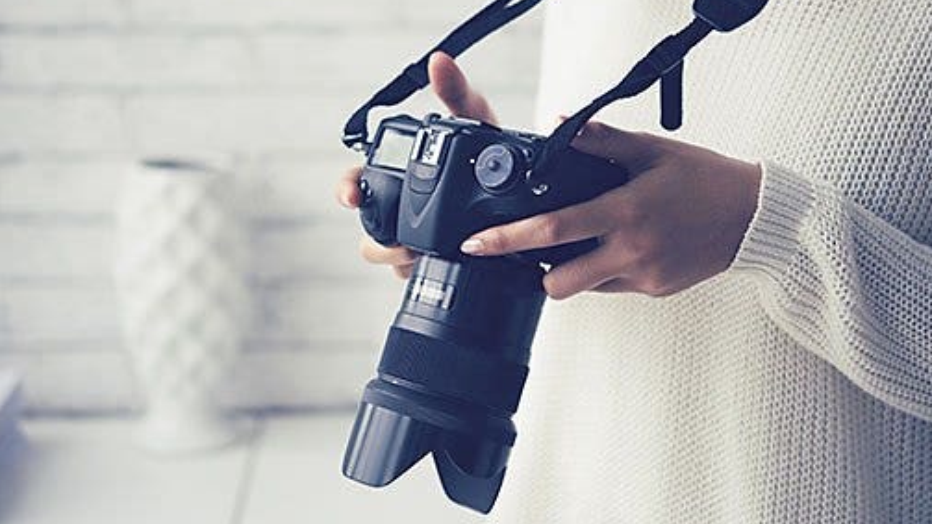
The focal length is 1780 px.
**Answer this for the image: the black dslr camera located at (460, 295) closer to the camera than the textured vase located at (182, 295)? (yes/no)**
yes

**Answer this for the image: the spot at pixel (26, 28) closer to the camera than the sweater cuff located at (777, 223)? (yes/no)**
no

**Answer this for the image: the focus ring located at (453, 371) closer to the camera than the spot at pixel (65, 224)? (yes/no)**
yes

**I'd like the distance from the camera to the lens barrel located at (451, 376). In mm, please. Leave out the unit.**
971

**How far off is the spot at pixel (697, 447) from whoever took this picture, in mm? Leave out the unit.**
1069

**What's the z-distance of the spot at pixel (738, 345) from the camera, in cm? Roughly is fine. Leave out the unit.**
105

